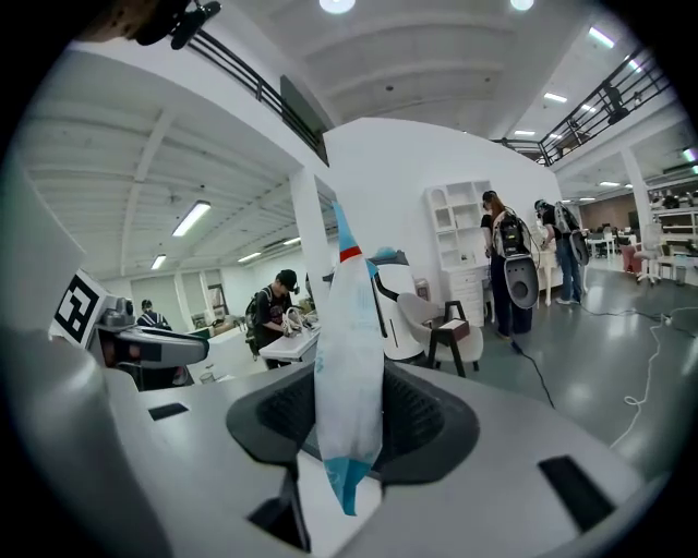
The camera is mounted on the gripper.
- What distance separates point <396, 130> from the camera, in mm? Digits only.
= 2229
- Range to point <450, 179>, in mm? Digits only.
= 2112
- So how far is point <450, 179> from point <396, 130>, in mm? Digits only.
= 1298
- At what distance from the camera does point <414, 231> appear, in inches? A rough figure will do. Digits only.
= 94
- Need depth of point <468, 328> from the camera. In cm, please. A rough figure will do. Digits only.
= 98
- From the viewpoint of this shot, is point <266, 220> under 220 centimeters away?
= no
